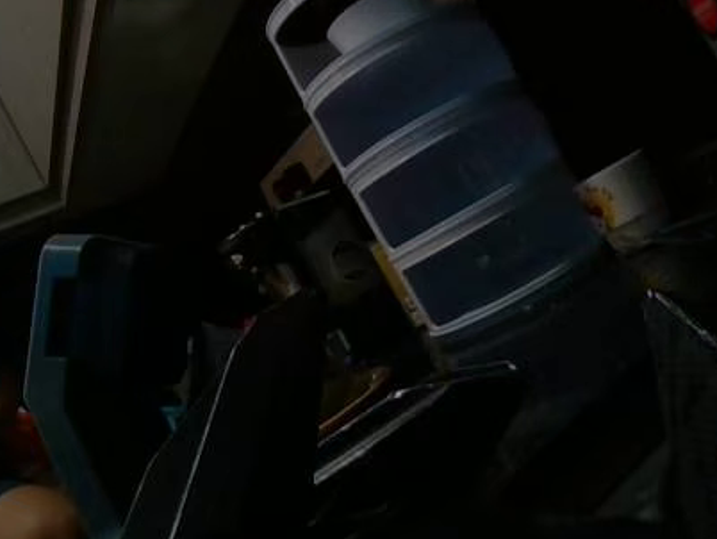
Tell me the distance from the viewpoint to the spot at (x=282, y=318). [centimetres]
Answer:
Approximately 9.4 cm
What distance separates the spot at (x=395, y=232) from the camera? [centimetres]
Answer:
Approximately 77.2 cm
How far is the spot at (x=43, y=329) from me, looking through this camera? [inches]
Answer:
Approximately 9.3 in
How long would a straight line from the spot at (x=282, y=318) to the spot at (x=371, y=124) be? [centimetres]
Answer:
Approximately 68.5 cm
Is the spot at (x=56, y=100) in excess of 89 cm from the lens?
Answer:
Yes
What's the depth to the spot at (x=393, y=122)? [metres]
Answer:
Approximately 0.752 m
